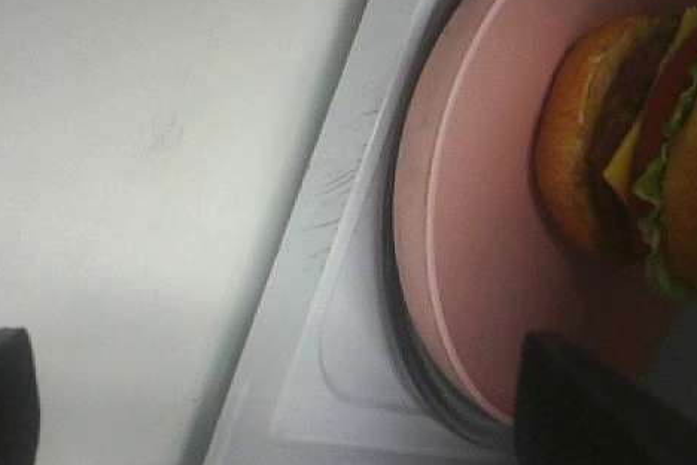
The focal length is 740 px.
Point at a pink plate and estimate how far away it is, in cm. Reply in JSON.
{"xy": [489, 276], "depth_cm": 31.2}
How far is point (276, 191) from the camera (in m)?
0.307
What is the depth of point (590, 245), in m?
0.314
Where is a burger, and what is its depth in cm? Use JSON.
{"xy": [644, 154], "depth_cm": 27.6}
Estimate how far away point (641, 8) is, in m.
0.334
